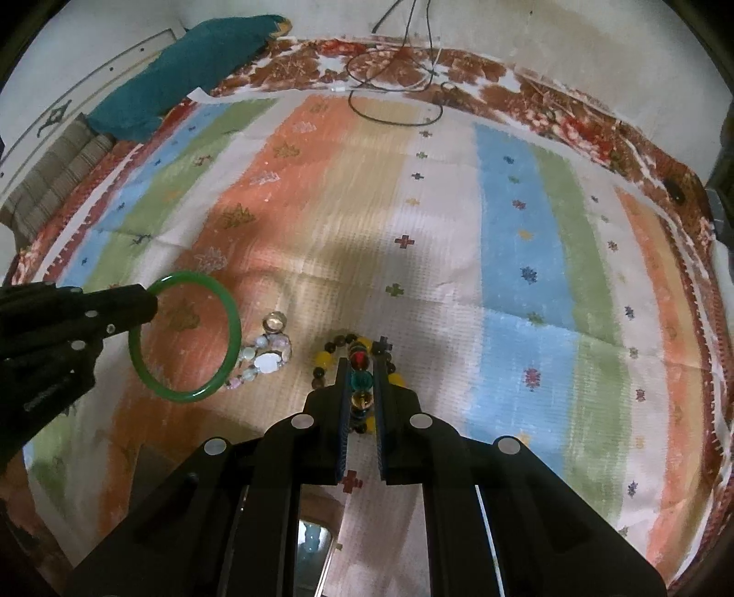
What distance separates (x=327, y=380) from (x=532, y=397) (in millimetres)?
180

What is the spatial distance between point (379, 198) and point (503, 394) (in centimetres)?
24.3

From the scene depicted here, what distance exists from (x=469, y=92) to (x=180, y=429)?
2.481 feet

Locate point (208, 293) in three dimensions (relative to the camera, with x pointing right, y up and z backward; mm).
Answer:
(-155, 7, -246)

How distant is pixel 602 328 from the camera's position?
24.2cm

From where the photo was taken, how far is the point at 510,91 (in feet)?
1.58

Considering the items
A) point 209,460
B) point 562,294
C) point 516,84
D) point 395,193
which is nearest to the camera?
point 209,460

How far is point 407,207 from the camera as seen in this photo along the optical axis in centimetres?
30.4

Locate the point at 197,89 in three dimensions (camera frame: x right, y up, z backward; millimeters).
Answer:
(-409, 510, -446)

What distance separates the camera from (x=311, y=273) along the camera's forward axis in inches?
10.29

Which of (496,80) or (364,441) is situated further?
(496,80)

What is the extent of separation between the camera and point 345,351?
0.23 metres

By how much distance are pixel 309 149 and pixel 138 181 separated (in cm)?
31.8

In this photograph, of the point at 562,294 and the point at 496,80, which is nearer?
the point at 562,294

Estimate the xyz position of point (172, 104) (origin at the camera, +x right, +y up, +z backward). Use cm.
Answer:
(-45.7, 46.3, -42.3)

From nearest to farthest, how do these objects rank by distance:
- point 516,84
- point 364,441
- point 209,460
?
point 209,460, point 364,441, point 516,84

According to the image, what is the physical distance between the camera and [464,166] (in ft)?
1.15

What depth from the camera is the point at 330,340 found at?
9.20 inches

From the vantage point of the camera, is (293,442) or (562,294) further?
(562,294)

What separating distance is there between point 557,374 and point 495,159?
1.074 ft

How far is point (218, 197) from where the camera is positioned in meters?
0.31

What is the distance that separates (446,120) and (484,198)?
21.2 centimetres

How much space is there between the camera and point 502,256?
278 mm
